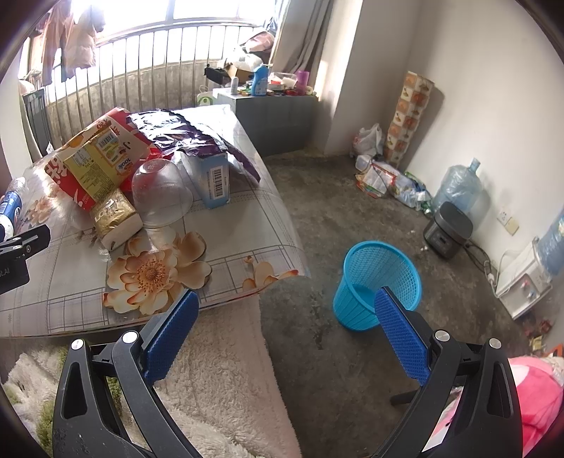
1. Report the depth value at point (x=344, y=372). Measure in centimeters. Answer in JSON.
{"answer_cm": 53}
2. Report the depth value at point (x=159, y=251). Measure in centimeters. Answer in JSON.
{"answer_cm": 19}
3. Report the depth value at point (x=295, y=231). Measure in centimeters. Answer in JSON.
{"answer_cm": 28}
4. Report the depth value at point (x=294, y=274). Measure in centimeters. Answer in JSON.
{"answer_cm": 21}
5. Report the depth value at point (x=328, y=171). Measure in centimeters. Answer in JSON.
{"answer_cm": 129}
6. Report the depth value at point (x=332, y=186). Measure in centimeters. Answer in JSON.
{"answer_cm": 118}
